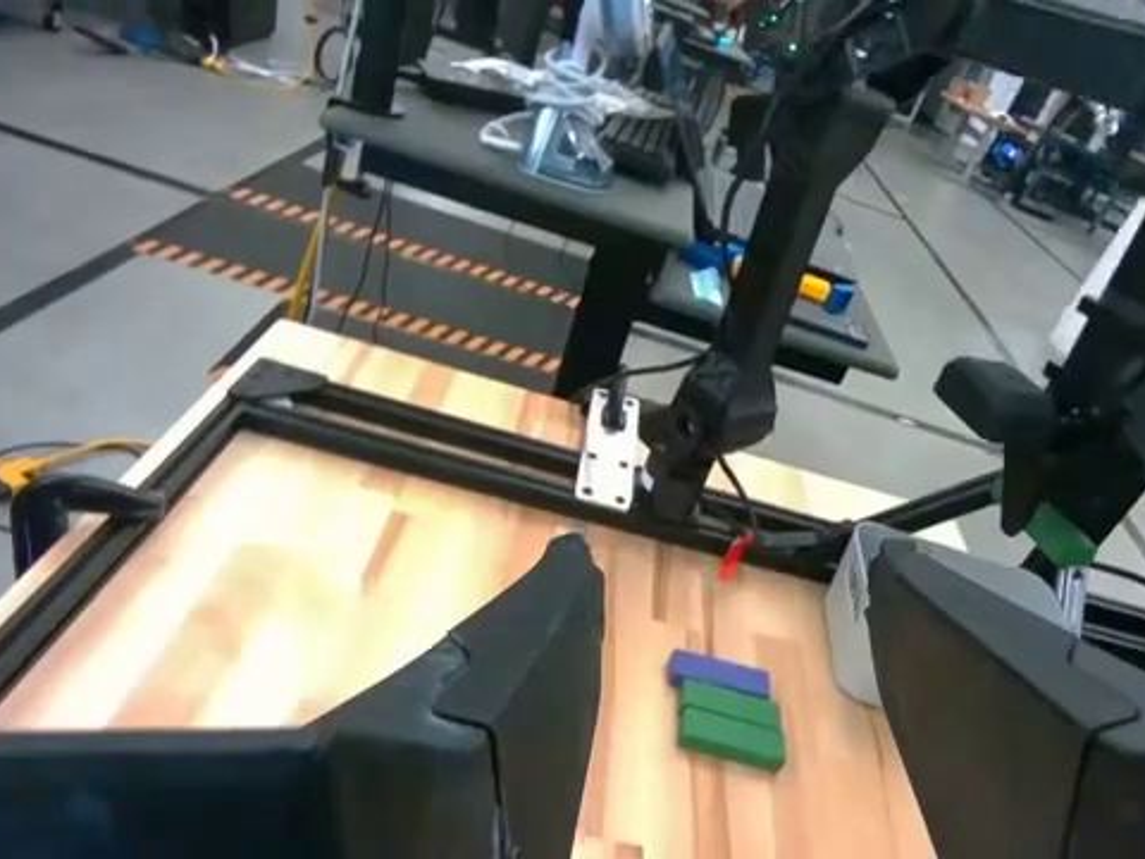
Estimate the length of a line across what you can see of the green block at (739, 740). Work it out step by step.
True span ≈ 7.7 cm
Endpoints: (680, 725), (786, 753)
Apparent span = √((786 - 680)² + (753 - 725)²) = 110 px
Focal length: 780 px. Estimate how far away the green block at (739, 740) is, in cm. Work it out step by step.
Distance from the camera = focal length · true span / apparent span = 780 · 7.7 / 110 = 54.6 cm
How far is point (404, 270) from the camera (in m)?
2.69
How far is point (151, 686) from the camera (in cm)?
43.9
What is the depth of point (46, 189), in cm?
243.5
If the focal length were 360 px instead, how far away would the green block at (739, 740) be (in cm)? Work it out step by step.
Distance from the camera = focal length · true span / apparent span = 360 · 7.7 / 110 = 25.2 cm
